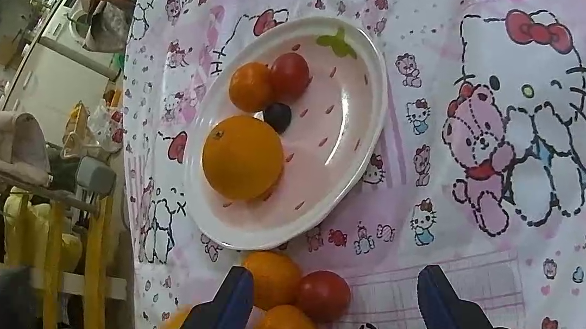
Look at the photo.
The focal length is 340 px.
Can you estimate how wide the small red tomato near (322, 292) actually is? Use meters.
My estimate is 0.032 metres.
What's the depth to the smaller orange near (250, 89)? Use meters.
About 0.260 metres.
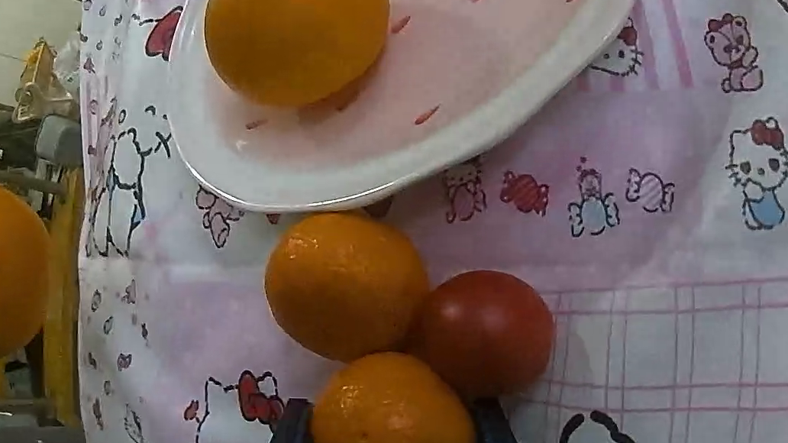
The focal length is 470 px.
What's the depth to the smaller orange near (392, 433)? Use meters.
About 0.096 metres.
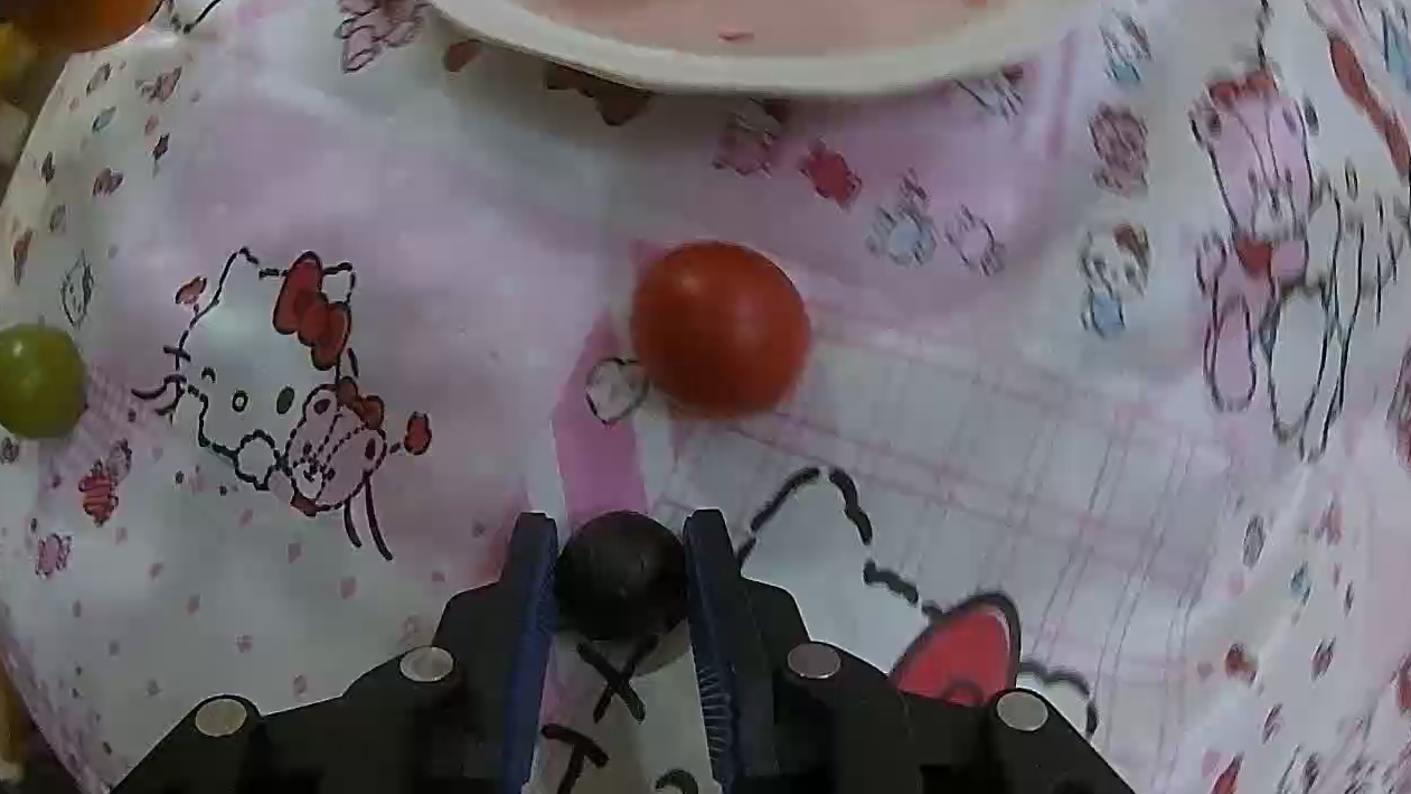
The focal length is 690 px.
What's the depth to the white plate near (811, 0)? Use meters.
About 0.141 metres.
